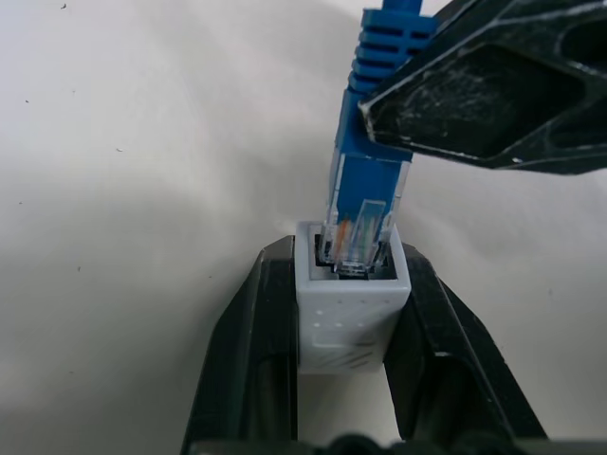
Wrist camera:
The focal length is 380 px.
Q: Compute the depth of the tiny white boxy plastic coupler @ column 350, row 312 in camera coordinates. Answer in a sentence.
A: The camera is separated from the tiny white boxy plastic coupler @ column 350, row 312 by 2.8 inches.
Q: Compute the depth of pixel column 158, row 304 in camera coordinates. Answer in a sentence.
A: The camera is separated from pixel column 158, row 304 by 3.7 inches.
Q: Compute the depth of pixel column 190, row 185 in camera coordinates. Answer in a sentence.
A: The camera is separated from pixel column 190, row 185 by 4.3 inches.
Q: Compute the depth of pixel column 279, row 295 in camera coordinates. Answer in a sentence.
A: The camera is separated from pixel column 279, row 295 by 2.6 inches.
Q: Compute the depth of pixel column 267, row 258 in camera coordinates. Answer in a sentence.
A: The camera is separated from pixel column 267, row 258 by 3.0 inches.
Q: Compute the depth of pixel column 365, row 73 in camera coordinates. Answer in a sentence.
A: The camera is separated from pixel column 365, row 73 by 2.4 inches.
